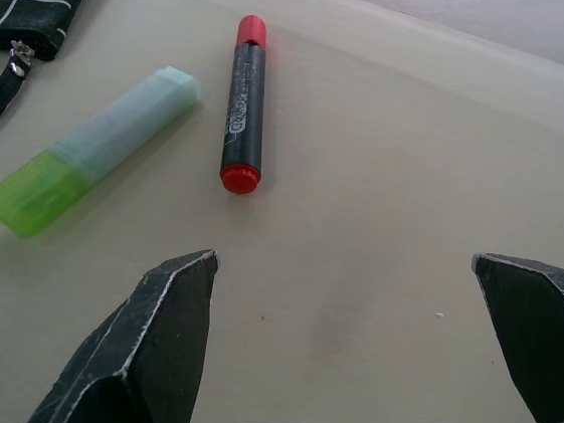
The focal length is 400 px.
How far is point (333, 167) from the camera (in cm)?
16.8
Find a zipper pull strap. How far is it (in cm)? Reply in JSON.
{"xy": [16, 71], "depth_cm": 19.3}
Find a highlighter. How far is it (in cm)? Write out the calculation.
Position in the image: (36, 194)
Opposite edges: (80, 128), (112, 170)
Apparent size = √((112 - 80)² + (170 - 128)²) = 53 px
Actual size ≈ 2.1 cm
Depth = focal length · actual size / apparent size = 400 · 2.1 / 53 = 15.8 cm
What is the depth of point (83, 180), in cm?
16.1
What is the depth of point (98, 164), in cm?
16.3
